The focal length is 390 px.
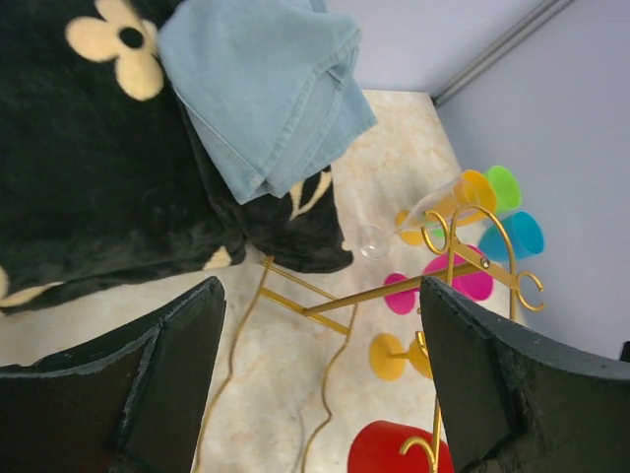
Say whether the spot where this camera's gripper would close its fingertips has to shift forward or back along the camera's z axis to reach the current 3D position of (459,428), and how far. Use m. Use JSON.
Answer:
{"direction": "back", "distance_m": 0.044}

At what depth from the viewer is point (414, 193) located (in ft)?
2.616

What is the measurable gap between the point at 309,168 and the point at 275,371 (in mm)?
282

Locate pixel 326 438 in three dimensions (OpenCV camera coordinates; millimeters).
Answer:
(9, 282, 537)

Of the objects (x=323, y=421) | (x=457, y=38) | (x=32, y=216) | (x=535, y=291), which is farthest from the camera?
(x=535, y=291)

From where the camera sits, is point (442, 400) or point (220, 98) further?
point (220, 98)

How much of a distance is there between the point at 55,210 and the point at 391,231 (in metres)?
0.545

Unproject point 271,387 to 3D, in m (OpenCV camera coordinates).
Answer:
(-0.066, 0.205, 0.521)

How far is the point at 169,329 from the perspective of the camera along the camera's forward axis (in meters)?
0.096

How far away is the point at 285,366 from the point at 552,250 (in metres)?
0.642

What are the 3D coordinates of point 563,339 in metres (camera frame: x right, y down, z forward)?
(0.538, 0.226, 0.841)

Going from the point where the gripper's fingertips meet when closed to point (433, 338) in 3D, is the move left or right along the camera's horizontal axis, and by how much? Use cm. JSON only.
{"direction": "right", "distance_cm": 3.7}

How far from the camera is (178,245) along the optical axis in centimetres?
42.2

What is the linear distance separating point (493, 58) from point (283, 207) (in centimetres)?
67.3

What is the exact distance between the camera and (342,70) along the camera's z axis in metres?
0.487

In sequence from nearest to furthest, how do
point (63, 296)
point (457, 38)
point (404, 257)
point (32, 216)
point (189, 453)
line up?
point (189, 453), point (32, 216), point (63, 296), point (404, 257), point (457, 38)

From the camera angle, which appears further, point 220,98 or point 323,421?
point 323,421

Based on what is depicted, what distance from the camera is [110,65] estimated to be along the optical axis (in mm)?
332

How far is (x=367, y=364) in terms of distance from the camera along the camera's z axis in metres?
0.609

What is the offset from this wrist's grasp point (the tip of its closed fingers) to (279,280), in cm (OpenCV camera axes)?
(-6.2, 4.6, 42.8)

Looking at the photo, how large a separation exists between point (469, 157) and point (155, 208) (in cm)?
80.8

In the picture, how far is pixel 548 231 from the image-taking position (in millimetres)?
830

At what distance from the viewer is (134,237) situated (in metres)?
0.375

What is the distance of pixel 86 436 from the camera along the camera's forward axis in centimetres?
6.4

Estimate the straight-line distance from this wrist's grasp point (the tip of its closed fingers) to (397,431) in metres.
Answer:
0.271

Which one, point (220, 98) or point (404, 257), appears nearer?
point (220, 98)
